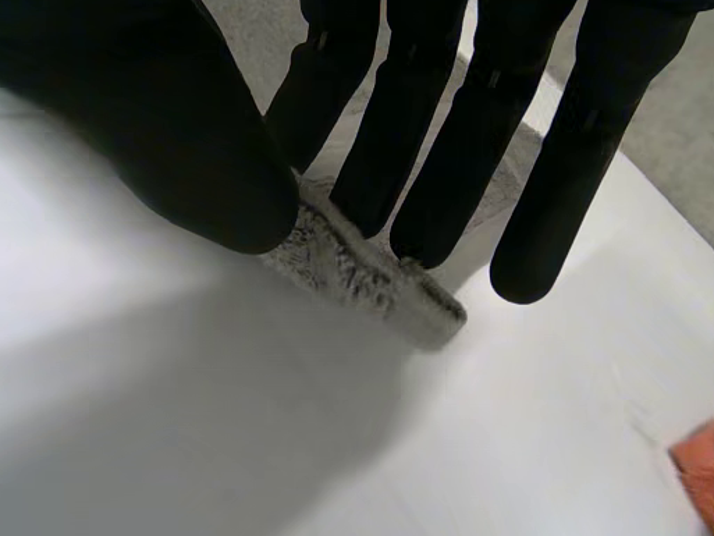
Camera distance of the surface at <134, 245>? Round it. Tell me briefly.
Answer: The camera sees the surface at <134, 245> at a depth of 17 cm.
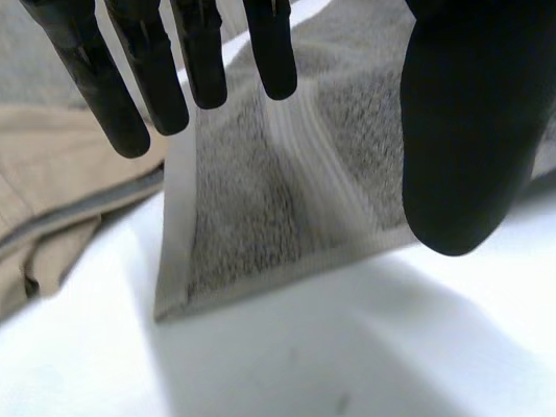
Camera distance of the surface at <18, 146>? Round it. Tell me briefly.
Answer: The camera sees the surface at <18, 146> at a depth of 25 cm.
